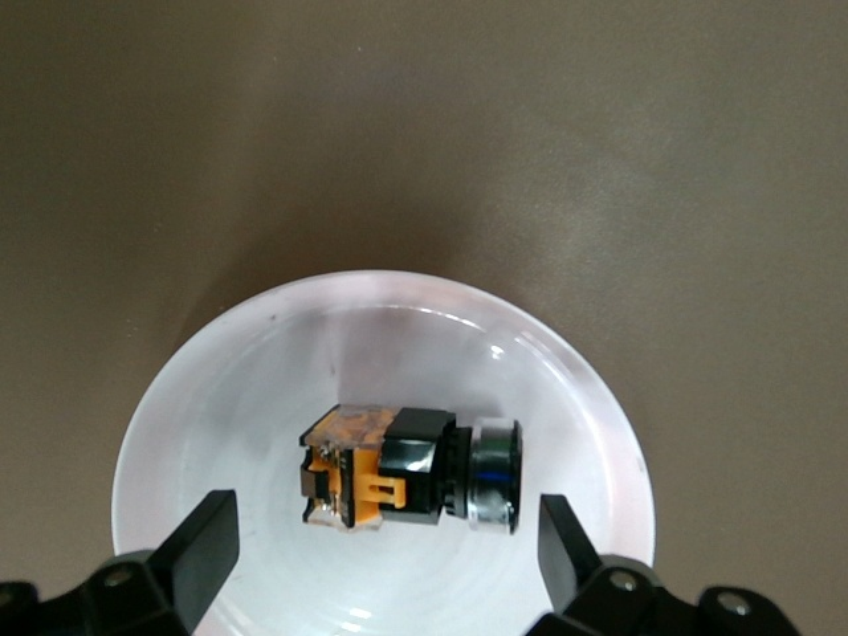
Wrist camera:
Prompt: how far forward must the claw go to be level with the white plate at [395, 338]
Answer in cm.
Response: 2.2 centimeters

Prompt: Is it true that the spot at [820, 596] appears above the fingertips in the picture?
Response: No

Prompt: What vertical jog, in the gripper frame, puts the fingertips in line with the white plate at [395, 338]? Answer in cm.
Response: 5.1 centimeters up

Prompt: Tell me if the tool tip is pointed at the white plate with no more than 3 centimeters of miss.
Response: No

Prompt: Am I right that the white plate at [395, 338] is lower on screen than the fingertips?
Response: No

